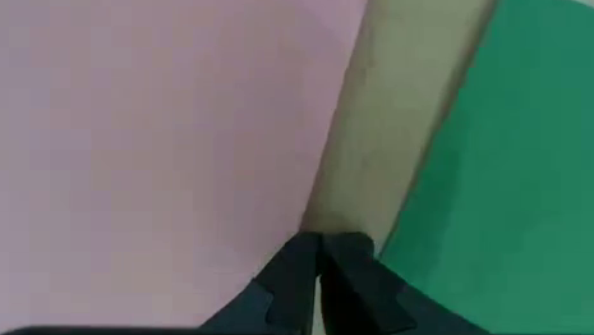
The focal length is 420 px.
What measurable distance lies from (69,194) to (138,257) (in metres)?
0.02

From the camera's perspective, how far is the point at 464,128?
0.326 ft

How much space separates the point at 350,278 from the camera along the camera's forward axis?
0.252 feet

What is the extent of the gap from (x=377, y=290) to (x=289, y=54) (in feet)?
0.17

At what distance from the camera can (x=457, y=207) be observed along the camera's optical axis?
0.11 m

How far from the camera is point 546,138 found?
0.10 metres

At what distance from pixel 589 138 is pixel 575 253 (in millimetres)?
31

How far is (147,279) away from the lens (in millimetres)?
113

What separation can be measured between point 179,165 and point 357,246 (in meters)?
0.05

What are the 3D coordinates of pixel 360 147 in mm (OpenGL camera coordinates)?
(15, 5, -100)

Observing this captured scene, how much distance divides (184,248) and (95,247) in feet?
0.08

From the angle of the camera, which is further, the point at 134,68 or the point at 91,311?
the point at 91,311

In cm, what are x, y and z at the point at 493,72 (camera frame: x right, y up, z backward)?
(4.4, 2.1, -9.5)

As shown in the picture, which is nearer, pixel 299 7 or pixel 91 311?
pixel 299 7

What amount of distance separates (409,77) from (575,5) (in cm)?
3.6

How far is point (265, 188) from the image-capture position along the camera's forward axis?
0.341 ft

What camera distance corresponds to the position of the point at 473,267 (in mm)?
113

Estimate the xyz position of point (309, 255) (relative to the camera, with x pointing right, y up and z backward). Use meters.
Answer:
(0.003, -0.019, -0.087)

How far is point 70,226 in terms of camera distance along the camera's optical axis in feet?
0.35

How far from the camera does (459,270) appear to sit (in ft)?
0.37
